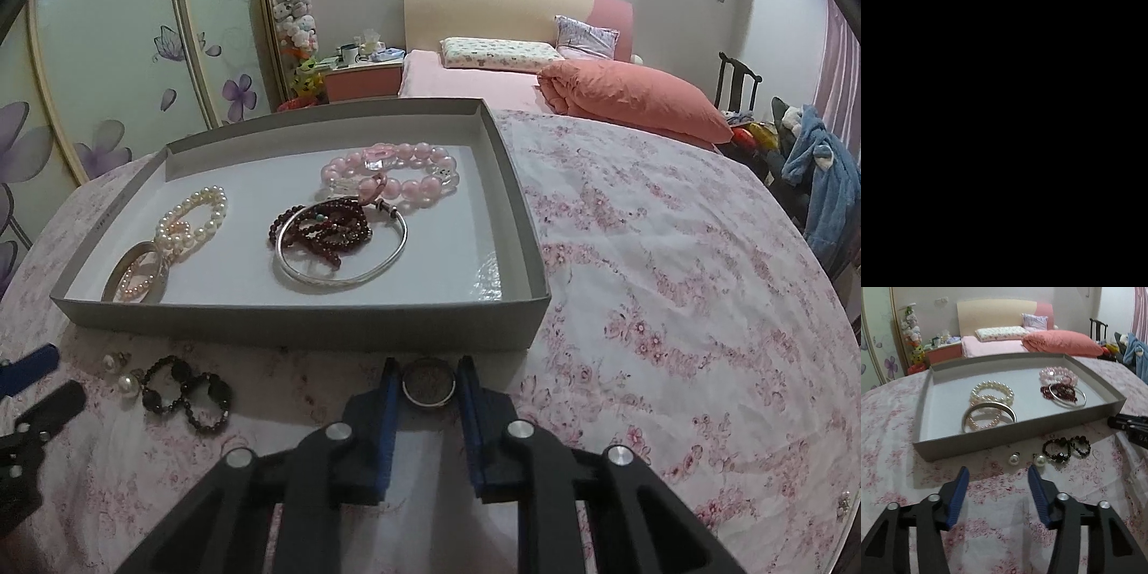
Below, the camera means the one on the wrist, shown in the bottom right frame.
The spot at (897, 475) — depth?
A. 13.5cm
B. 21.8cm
A. 13.5cm
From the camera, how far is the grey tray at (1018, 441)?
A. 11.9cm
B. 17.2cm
B. 17.2cm
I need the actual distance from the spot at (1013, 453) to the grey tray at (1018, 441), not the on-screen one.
1.8cm
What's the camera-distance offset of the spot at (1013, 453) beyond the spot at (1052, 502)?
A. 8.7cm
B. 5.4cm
A. 8.7cm
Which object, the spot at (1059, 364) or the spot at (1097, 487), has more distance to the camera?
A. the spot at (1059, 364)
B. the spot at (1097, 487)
A. the spot at (1059, 364)
